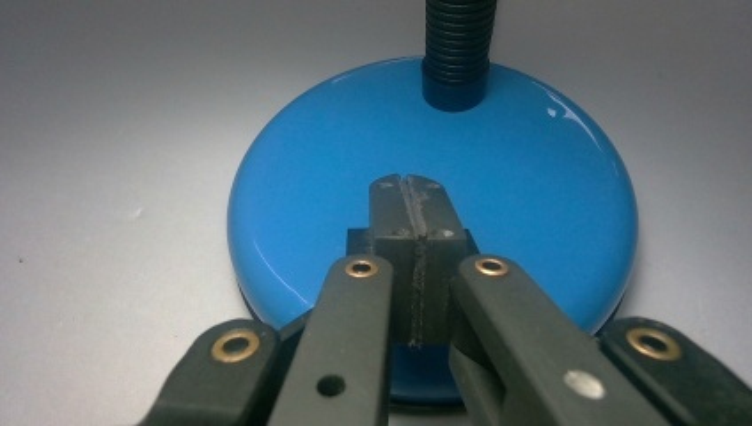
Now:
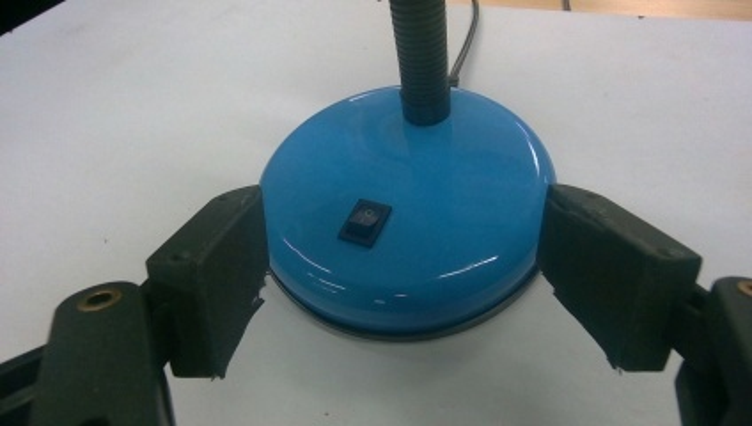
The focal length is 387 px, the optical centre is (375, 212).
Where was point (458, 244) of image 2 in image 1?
hidden
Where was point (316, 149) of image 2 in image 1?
[310, 141]
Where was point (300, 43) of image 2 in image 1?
[279, 2]
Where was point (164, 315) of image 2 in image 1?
on the gripper
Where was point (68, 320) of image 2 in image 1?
on the gripper
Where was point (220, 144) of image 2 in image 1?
[180, 128]
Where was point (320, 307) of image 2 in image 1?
hidden
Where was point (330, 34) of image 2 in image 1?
out of view
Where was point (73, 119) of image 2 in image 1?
out of view
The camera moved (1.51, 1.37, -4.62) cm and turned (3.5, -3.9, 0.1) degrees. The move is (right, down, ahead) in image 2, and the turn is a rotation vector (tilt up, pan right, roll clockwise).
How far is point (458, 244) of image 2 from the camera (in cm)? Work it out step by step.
In image 1: hidden, so can't triangulate
Depth by eye: about 14.9 cm
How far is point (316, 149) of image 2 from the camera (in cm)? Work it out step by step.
In image 1: (310, 141)
Lens distortion: small
Corrected for the turn = (310, 141) rotated by (-3.5, 3.9, -0.1) degrees = (337, 166)
Shift in x = 337 - 316 = 21 px
Pixels from centre = 337 - 375 = -38 px
Depth = (focal length * move right - pixels from centre * move ahead) / shift = (387 * 1.51 - (-38) * (-4.62)) / 21 = (584.37 - 175.56) / 21 = 408.81 / 21 = 19.5 cm
